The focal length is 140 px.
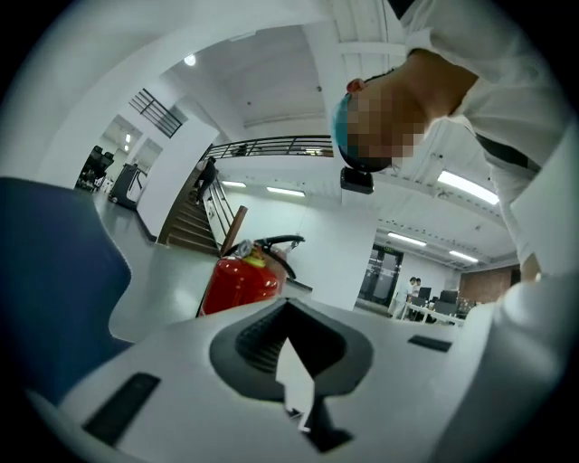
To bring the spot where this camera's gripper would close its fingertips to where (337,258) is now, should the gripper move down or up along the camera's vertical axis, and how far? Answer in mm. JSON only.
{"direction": "down", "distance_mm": 524}

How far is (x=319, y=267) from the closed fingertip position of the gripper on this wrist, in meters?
3.13

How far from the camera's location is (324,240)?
3214 mm

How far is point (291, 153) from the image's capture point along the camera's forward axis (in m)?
3.13

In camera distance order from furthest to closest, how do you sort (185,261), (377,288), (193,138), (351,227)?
(377,288), (351,227), (193,138), (185,261)

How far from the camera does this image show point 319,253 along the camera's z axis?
3.15m

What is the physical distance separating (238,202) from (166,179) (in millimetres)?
2731

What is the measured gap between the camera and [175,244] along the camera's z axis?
182.4 centimetres

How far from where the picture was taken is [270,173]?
323.7 centimetres

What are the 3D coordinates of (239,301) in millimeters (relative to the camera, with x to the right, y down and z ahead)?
(-73, 105, 189)

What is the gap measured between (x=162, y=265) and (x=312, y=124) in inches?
237.77

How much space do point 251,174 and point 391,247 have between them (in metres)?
5.28

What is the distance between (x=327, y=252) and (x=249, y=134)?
688.0cm

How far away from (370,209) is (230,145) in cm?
506.7

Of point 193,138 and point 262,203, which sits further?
point 262,203

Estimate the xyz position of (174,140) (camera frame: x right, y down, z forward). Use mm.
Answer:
(-3538, -2898, 3064)

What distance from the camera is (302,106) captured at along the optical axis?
3.96 metres

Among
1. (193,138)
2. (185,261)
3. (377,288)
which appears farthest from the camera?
(377,288)

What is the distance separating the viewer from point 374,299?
13.413 feet

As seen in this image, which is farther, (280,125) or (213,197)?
(280,125)

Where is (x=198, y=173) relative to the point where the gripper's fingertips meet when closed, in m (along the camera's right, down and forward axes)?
(-1.355, -0.964, 1.666)

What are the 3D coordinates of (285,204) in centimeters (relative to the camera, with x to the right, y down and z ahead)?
(-5.3, -81.3, 389.8)

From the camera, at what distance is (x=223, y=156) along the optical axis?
4376mm

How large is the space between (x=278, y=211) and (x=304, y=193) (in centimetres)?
101.2

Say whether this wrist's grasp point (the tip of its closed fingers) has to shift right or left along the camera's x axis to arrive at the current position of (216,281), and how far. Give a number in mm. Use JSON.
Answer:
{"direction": "left", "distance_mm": 119}

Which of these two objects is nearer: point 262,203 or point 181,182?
point 181,182

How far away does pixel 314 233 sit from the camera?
10.990 ft
